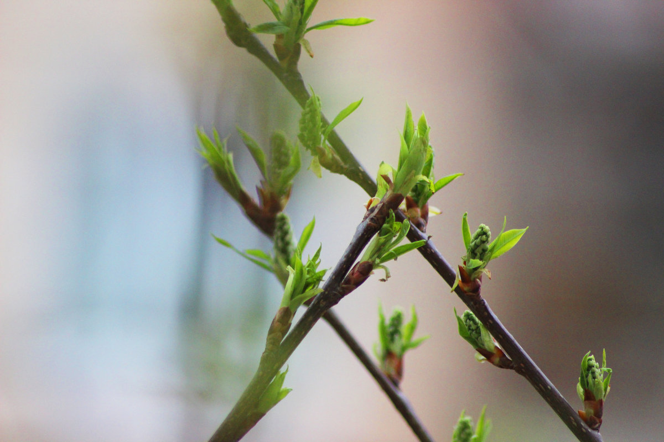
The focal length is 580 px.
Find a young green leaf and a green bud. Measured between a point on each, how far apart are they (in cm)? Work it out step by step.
Young green leaf: pixel (339, 23), depth ≈ 10.5 cm
Green bud: pixel (220, 163), depth ≈ 12.5 cm
Gap in the image plane ≈ 3.4 cm
Depth gap = 12.5 − 10.5 = 2.0 cm
Straight-line distance = √(gap in the image plane² + depth gap²) = √(3.4² + 2.0²) = 3.9 cm
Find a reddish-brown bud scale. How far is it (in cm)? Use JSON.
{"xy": [278, 329], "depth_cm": 9.7}
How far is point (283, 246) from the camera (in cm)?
12.4
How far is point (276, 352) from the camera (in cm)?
9.7
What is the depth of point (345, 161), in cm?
10.7
